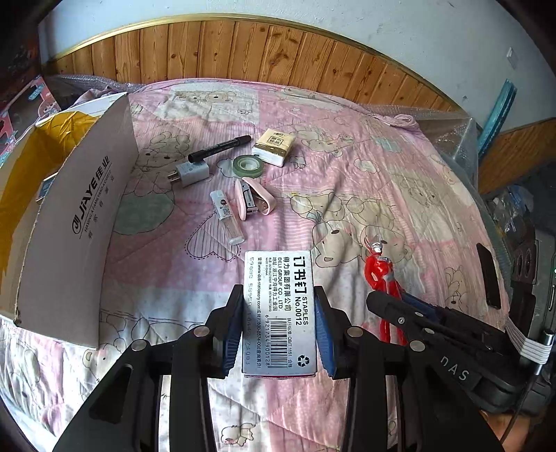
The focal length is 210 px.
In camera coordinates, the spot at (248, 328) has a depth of 10 centimetres.
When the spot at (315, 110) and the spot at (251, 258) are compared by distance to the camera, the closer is the spot at (251, 258).
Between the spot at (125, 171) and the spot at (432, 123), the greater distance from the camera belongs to the spot at (432, 123).
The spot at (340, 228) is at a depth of 29 centimetres.
